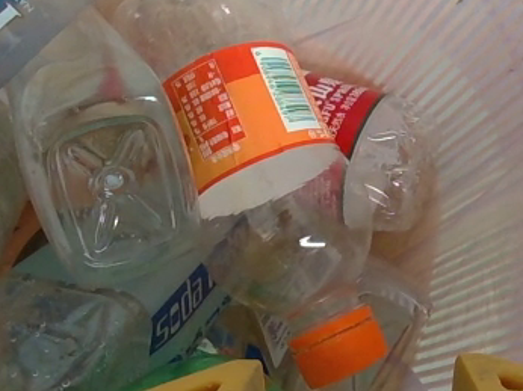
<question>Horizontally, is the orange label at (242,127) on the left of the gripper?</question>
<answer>yes</answer>
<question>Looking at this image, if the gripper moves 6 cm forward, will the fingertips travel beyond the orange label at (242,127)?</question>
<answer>no</answer>
